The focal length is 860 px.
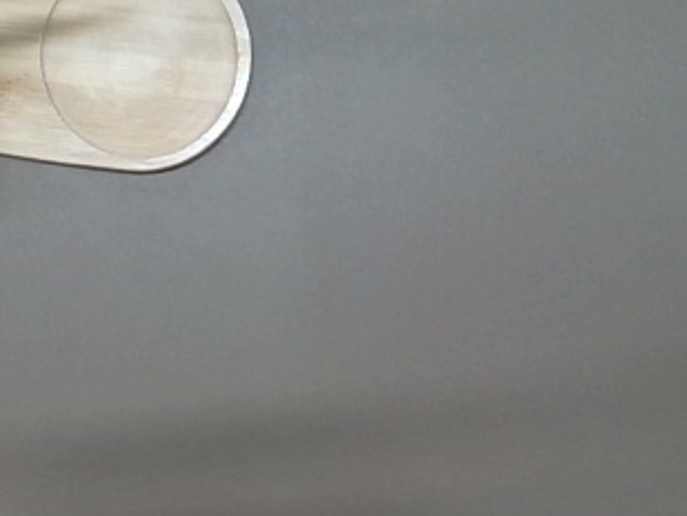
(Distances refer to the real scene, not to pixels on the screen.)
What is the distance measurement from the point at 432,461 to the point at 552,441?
7.8 cm

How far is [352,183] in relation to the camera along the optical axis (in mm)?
548

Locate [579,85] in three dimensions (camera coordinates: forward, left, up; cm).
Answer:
(56.3, -14.2, 10.4)

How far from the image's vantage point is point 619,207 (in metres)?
0.568

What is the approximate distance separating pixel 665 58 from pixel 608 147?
0.063 metres

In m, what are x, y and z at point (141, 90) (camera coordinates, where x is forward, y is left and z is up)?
(0.522, 0.123, 0.101)

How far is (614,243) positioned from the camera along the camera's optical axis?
1.866 ft

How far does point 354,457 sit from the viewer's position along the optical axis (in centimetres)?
55.3

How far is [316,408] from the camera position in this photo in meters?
0.549

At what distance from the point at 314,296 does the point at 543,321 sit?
14.6 cm

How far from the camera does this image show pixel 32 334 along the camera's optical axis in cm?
52.7

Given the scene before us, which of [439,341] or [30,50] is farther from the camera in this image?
[439,341]

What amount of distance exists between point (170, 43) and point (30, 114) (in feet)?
0.312

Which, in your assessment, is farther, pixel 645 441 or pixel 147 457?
pixel 645 441

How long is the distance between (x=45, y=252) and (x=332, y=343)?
190 millimetres

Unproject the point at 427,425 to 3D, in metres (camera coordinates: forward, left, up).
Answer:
(0.558, -0.054, -0.109)

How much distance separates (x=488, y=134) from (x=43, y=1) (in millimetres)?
281

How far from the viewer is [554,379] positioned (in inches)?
22.32

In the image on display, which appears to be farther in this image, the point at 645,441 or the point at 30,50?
the point at 645,441

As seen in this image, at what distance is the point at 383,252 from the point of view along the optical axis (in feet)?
1.811

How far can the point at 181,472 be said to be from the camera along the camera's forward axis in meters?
0.540
